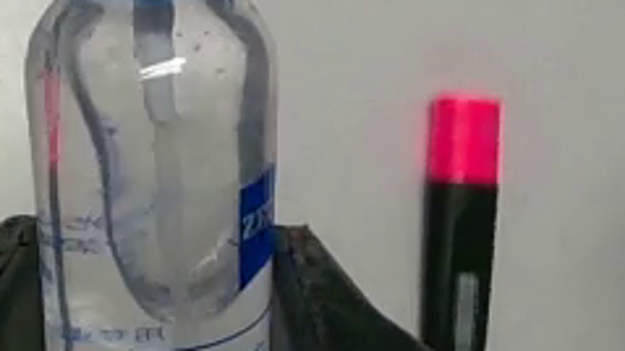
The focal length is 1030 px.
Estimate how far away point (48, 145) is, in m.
0.130
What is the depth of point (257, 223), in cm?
13.5
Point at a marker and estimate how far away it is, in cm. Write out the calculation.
Location: (464, 121)
Opposite edges: (425, 231), (493, 235)
Size in the image = √((493 - 425)² + (235 - 231)²) = 68 px
Actual size ≈ 2.5 cm
Depth = focal length · actual size / size in the image = 1030 · 2.5 / 68 = 37.9 cm
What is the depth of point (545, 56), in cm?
41.5
